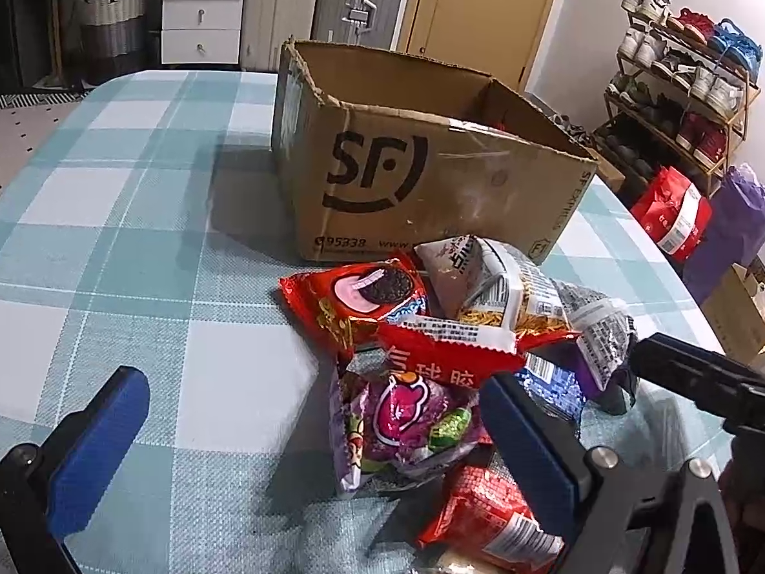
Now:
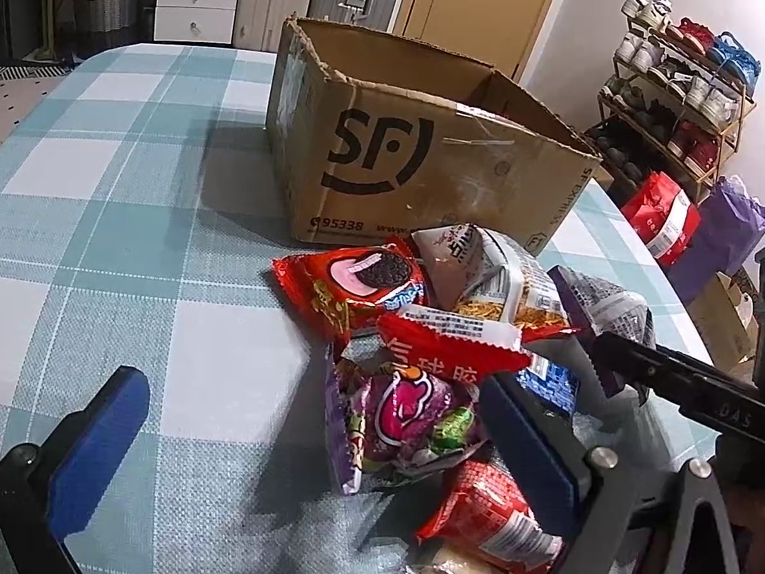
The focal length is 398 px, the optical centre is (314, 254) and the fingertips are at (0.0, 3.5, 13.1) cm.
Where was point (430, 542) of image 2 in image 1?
[434, 546]
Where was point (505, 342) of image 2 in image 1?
[499, 344]
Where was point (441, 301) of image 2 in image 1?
[444, 311]
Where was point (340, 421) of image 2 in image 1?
[341, 425]
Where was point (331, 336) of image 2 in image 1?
[335, 351]
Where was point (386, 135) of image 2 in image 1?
[382, 154]
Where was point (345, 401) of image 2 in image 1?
[346, 407]
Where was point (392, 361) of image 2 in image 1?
[391, 368]
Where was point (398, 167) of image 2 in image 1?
[396, 184]
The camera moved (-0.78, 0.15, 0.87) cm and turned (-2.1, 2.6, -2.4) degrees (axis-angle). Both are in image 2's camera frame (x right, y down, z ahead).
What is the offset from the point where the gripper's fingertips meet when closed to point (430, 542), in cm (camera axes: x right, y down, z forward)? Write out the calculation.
Same point in image 1: (434, 546)
Lens distortion: large, but it has little effect on this depth
With the camera's turn undone = (434, 546) rotated by (2.1, -2.6, 2.4) degrees = (400, 525)
Disparity in x = 400 − 430 = -30 px
Pixels from centre = 400 − 314 = 86 px
Depth = (focal length × move right − pixels from centre × move ahead) ÷ disparity = (398 × (-0.78) − 86 × 0.87) ÷ (-30) = (-310.44 − 74.82) ÷ (-30) = -385.26 ÷ (-30) = 12.8 cm
Right of the camera ≈ 4.8 cm
Down from the camera ≈ 12.0 cm
From the fingertips = (right, down, depth) − fingertips = (4.8, 12.0, 12.8) − (0.0, 3.5, 13.1) = (4.8, 8.5, -0.3) cm
Would the fingertips close on that exact spot? no
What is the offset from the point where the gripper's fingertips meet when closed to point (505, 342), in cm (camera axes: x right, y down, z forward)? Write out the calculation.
Same point in image 1: (499, 344)
Lens distortion: large, but it has little effect on this depth
With the camera's turn undone = (499, 344) rotated by (2.1, -2.6, 2.4) degrees = (473, 334)
Disparity in x = 473 − 505 = -32 px
Pixels from centre = 473 − 314 = 159 px
Depth = (focal length × move right − pixels from centre × move ahead) ÷ disparity = (398 × (-0.78) − 159 × 0.87) ÷ (-32) = (-310.44 − 138.33) ÷ (-32) = -448.77 ÷ (-32) = 14.0 cm
Right of the camera ≈ 7.5 cm
Down from the camera ≈ 3.4 cm
From the fingertips = (right, down, depth) − fingertips = (7.5, 3.4, 14.0) − (0.0, 3.5, 13.1) = (7.5, -0.1, 0.9) cm
Would the fingertips close on that exact spot? no
